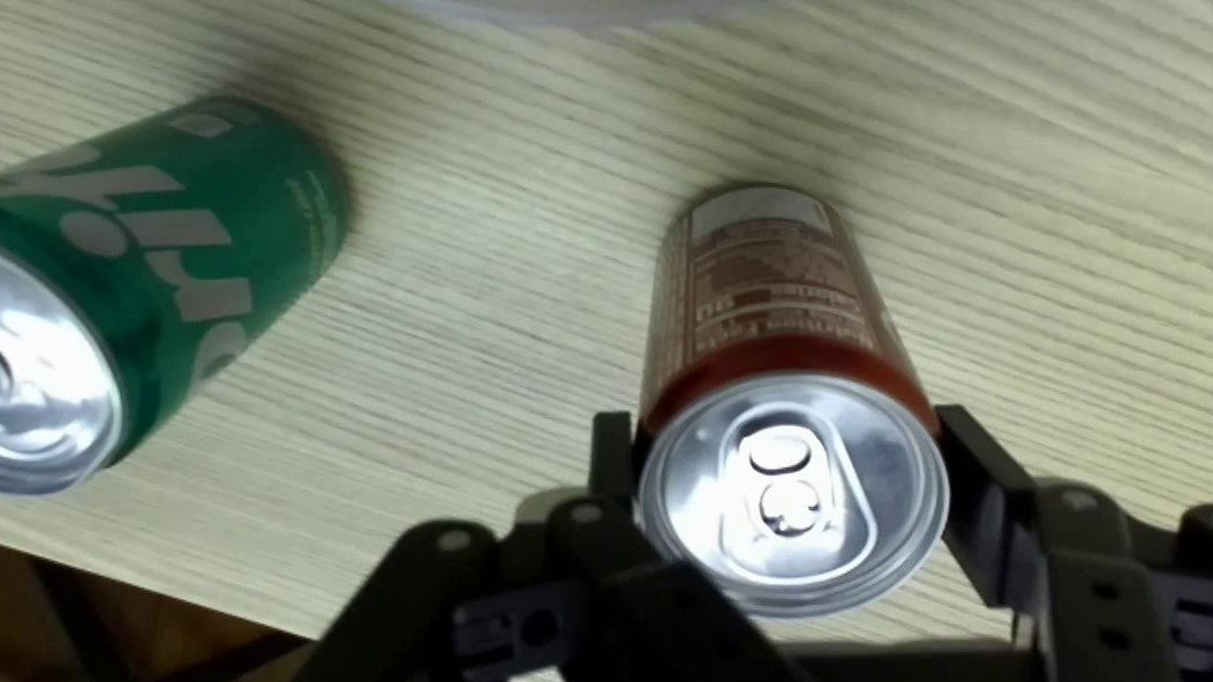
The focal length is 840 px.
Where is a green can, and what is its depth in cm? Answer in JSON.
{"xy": [216, 248], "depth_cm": 17.3}
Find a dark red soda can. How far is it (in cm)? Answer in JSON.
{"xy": [778, 296], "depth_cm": 15.7}
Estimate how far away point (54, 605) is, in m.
1.258
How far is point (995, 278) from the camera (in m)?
0.233
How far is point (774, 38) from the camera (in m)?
0.207
